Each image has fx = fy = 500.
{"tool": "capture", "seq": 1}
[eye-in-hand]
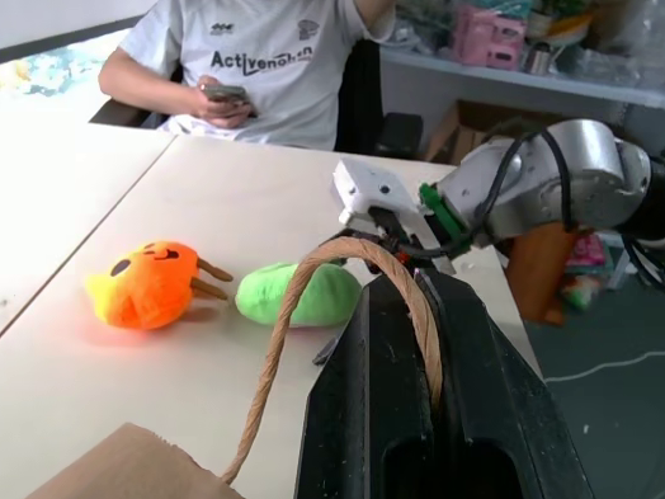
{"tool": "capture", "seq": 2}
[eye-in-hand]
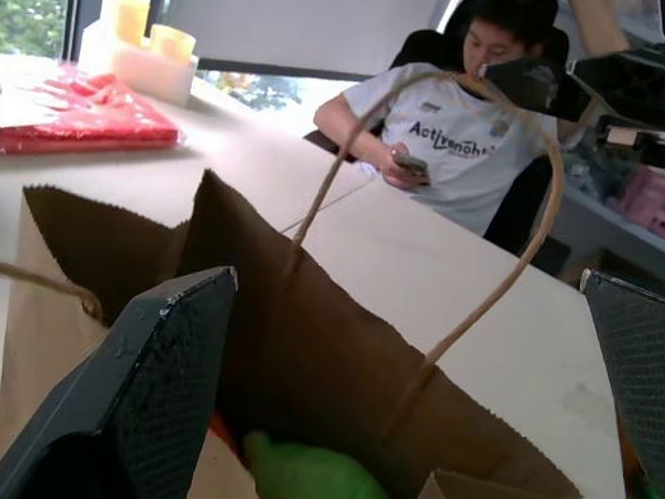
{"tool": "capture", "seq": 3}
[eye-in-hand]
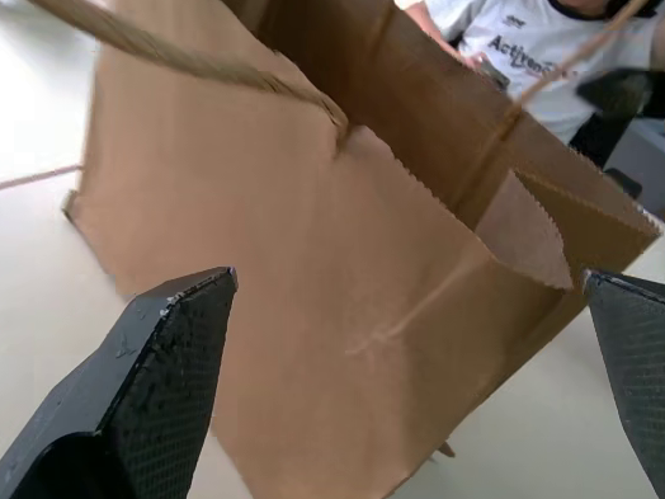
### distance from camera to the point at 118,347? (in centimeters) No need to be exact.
7 centimeters

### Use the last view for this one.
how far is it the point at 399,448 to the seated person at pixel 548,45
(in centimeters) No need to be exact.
108 centimeters

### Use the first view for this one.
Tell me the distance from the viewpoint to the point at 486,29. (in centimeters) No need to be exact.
138 centimeters

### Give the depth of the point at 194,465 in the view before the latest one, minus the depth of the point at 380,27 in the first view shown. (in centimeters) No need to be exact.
-98 centimeters

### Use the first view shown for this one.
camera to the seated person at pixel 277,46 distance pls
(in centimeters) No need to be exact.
103 centimeters

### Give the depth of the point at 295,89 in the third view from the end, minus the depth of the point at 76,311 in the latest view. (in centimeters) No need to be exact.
83 centimeters

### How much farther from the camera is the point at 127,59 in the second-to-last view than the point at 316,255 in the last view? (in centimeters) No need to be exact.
52 centimeters

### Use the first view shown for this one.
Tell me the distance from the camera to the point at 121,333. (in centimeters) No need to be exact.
36 centimeters

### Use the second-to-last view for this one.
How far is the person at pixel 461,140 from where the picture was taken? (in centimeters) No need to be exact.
113 centimeters

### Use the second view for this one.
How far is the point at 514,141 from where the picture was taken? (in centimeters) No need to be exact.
115 centimeters

